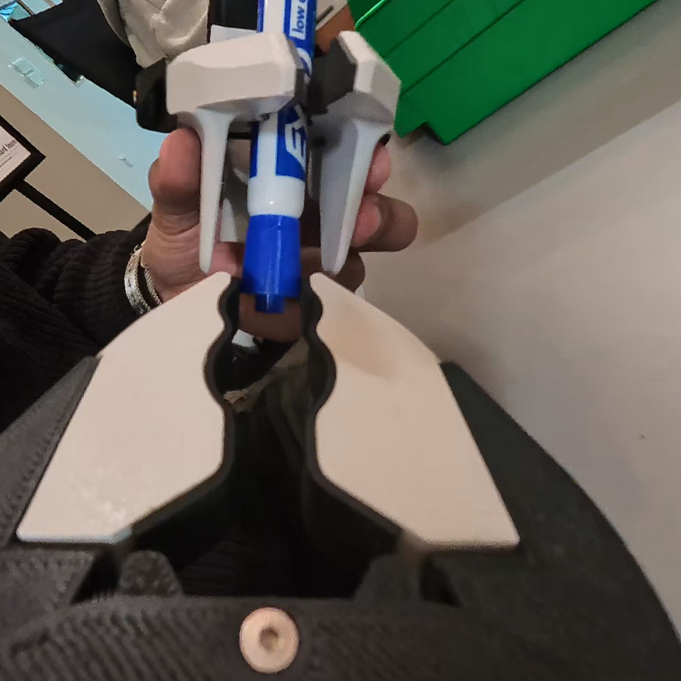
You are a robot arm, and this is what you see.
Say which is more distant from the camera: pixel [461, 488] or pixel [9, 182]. pixel [9, 182]
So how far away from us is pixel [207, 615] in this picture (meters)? 0.053 m
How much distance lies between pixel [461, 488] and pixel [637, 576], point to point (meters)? 0.022 m
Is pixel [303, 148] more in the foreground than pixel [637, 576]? no
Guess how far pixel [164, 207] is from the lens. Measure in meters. 0.178 m
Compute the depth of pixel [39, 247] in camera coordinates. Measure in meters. 0.342 m
